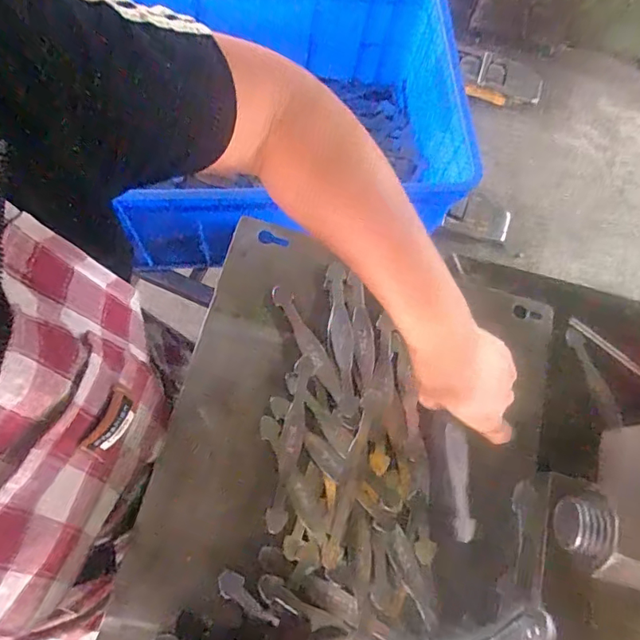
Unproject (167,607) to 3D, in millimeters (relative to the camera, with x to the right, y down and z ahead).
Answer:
(-118, 223, 383)

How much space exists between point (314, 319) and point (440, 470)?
17.7 cm

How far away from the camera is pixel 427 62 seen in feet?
2.30

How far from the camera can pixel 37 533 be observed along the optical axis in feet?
0.84

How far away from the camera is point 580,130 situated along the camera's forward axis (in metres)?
1.63

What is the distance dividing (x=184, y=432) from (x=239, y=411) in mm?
49

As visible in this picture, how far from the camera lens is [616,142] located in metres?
1.65

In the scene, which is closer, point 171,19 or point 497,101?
point 171,19

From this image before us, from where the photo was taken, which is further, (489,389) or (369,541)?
(369,541)

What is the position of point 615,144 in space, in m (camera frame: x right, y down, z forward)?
(0.986, -0.585, 1.645)

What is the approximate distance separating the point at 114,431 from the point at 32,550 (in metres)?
0.07

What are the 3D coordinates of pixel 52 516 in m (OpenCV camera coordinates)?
(-0.144, 0.106, 0.267)

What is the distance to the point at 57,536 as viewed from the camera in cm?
27.3

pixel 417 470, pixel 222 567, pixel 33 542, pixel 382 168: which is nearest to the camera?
pixel 33 542

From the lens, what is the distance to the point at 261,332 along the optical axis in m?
0.45

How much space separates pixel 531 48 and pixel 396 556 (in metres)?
1.73

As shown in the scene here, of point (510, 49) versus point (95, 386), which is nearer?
point (95, 386)

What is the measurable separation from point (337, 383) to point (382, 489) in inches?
3.91

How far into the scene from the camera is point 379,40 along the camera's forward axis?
29.35 inches

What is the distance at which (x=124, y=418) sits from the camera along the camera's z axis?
11.48 inches

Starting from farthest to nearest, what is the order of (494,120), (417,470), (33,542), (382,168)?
(494,120) > (417,470) > (382,168) > (33,542)

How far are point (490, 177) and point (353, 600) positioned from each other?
137.0 centimetres

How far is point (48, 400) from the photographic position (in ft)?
0.80
